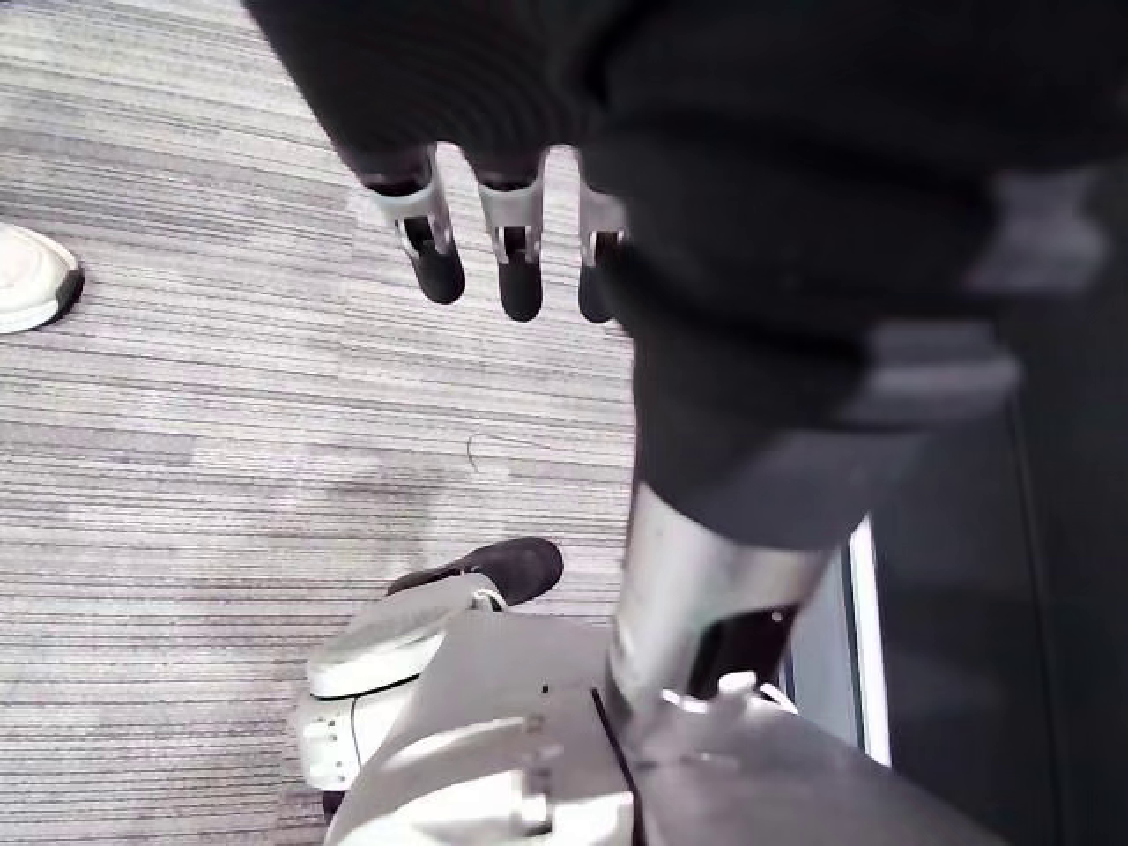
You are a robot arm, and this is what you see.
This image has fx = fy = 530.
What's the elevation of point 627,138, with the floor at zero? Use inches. 21.2
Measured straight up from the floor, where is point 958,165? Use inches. 21.8
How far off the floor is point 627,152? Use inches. 21.2
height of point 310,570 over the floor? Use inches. 0.0
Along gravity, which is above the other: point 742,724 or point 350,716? point 742,724
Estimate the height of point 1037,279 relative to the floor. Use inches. 21.7
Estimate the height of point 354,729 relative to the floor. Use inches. 11.4
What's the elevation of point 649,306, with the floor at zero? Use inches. 20.9
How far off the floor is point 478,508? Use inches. 0.0
